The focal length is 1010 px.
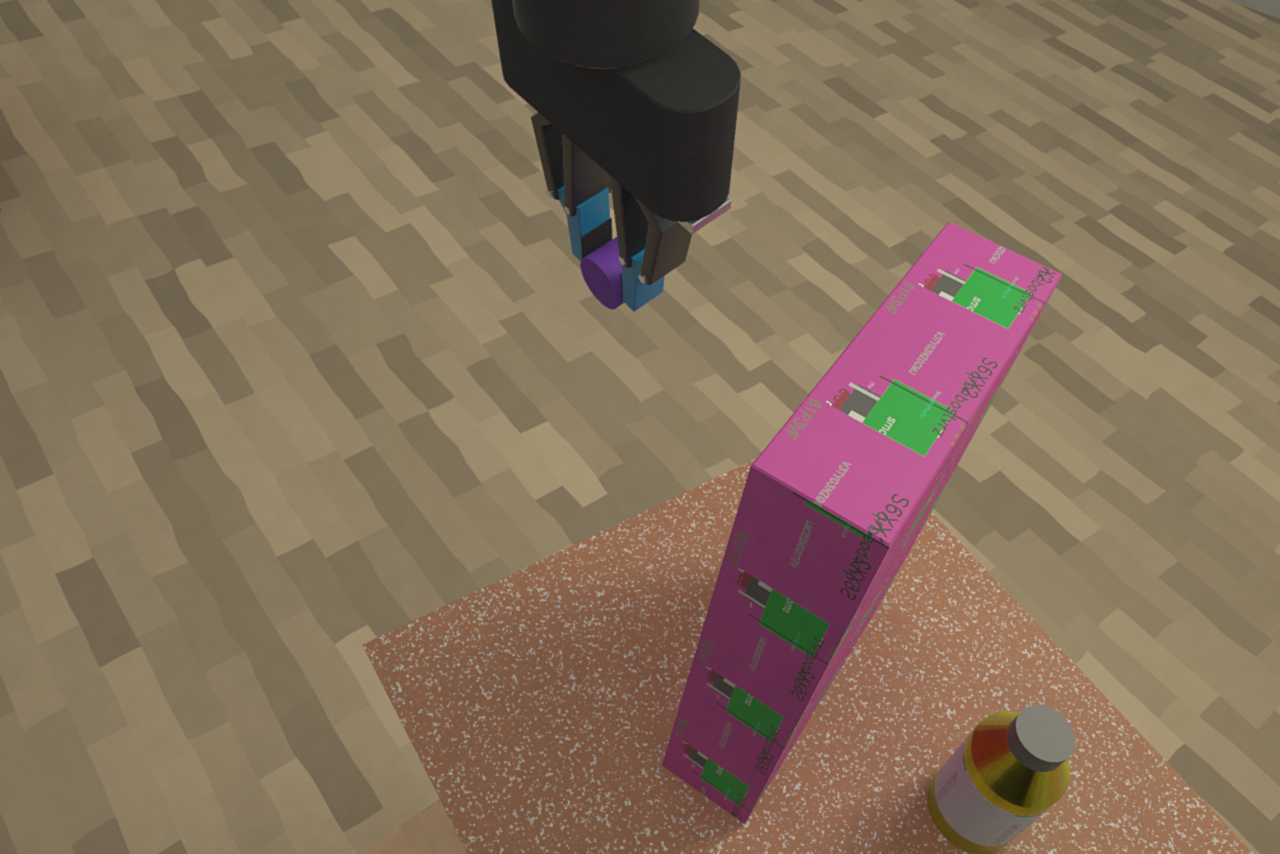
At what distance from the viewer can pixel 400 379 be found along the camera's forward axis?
160.8 centimetres

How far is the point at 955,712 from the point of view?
0.629 m

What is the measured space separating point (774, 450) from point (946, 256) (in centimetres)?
14.9

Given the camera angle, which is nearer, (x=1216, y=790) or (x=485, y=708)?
(x=485, y=708)

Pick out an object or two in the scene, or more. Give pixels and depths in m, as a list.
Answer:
- bottle (1002,778): 0.518 m

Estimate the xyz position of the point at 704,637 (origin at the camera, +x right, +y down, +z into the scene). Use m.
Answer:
(0.030, 0.097, 0.467)

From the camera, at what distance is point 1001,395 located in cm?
171.6

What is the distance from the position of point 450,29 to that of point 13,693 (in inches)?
65.18

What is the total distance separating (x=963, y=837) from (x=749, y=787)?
13.1 cm

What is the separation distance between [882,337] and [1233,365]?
1706 millimetres

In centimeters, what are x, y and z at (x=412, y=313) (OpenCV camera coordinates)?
(-38.4, -19.1, 170.4)

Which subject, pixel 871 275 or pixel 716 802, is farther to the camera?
pixel 871 275

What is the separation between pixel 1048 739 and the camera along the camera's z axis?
0.506 metres

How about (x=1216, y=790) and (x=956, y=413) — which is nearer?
(x=956, y=413)

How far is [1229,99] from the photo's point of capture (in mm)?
2431

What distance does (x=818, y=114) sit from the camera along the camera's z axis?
221.5 centimetres

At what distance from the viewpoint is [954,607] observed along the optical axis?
67.8 cm

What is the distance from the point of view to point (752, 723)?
0.491 m
